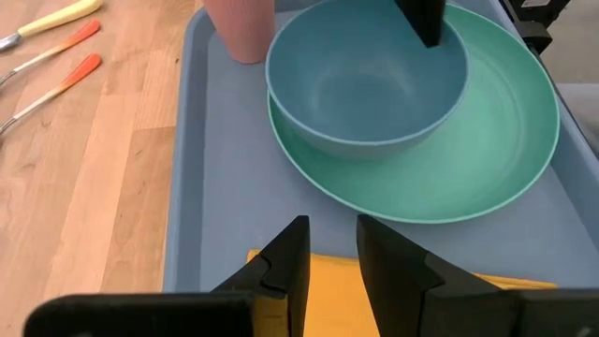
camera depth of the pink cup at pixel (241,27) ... 0.301 metres
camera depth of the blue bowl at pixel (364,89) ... 0.290 metres
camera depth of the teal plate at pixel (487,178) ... 0.261 metres
